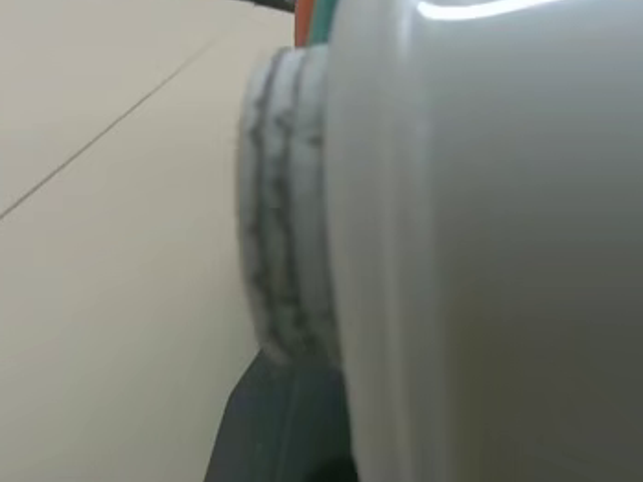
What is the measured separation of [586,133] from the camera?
0.06 meters

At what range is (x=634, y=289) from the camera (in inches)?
2.21

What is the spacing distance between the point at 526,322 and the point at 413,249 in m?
0.01

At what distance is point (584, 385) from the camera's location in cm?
5.5

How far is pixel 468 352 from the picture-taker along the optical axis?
0.06 meters

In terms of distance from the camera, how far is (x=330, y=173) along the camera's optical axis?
0.06 meters

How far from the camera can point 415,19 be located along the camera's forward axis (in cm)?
5.5

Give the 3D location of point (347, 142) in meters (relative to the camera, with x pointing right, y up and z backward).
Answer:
(0.002, 0.008, -0.059)

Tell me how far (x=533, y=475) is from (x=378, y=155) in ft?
0.09

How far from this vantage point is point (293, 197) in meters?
0.06

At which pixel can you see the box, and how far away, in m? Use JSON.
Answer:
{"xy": [638, 214], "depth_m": 0.056}

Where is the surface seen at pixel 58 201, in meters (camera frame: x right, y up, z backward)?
(-0.141, 0.022, -0.414)

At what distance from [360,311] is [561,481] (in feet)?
0.07

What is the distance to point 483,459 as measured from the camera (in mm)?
55
